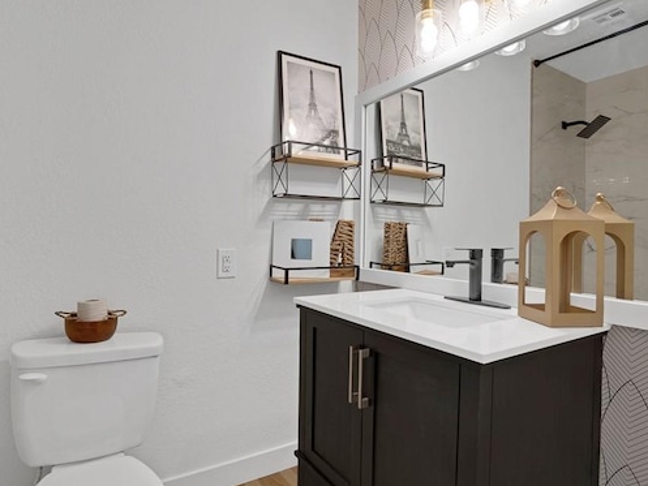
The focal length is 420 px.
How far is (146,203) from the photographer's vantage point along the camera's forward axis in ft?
5.34

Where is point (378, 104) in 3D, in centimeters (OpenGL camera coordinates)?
(26, 67, -205)

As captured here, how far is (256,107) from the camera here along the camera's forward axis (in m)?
1.88

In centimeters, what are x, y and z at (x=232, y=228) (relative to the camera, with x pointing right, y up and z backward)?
(-40, 6, -183)

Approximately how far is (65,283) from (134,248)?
266 millimetres

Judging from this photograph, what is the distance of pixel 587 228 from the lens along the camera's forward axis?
115 centimetres

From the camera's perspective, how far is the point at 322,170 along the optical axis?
6.78 feet

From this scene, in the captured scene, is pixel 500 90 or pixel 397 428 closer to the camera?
pixel 397 428

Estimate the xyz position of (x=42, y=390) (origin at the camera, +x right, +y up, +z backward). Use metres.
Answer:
(-0.86, -0.45, -1.26)

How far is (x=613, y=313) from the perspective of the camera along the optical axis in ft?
3.88

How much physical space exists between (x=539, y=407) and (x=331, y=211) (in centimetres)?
129

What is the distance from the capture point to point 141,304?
1627 millimetres

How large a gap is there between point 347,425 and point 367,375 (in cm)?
21

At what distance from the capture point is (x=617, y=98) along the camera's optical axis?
1.20 m

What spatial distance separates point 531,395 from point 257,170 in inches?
53.3

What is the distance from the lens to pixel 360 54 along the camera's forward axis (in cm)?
217

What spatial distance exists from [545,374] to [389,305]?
0.62 m

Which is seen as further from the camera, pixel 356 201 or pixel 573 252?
pixel 356 201

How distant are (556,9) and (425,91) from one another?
0.58m

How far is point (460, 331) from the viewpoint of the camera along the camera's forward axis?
1.10 meters

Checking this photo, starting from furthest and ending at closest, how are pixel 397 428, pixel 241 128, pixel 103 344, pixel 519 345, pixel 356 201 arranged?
pixel 356 201
pixel 241 128
pixel 103 344
pixel 397 428
pixel 519 345

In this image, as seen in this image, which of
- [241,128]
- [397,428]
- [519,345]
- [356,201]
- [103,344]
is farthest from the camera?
[356,201]

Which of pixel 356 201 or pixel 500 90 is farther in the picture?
pixel 356 201
